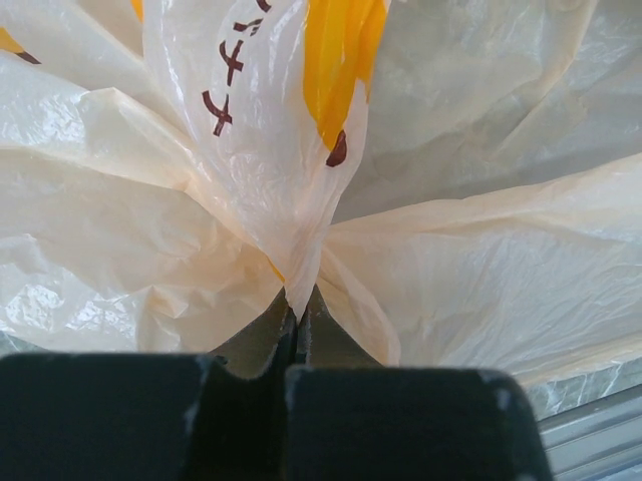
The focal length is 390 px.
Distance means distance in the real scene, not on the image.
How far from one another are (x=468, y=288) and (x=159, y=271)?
0.612 ft

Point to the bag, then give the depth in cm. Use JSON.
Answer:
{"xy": [150, 230], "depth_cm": 21.1}

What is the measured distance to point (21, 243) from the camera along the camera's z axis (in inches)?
8.13

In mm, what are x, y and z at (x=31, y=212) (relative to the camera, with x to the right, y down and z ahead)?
(-151, -16, 203)

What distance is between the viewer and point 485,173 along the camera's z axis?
230 millimetres

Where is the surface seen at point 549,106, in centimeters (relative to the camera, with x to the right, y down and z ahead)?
(13.3, -7.9, 22.5)

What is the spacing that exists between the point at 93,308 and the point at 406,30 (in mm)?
225

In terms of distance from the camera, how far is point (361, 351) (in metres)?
0.080

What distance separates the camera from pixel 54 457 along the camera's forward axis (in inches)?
1.15

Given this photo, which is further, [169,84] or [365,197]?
[365,197]

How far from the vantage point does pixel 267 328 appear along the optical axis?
9.6 cm

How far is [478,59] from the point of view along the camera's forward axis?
21.2 centimetres

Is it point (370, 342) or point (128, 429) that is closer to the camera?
point (128, 429)

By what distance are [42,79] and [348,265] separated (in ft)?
0.597

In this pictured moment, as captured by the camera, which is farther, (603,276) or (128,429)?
(603,276)

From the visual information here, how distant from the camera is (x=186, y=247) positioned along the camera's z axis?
21.3 cm

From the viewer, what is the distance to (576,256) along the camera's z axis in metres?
0.255

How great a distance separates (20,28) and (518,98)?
0.252 meters
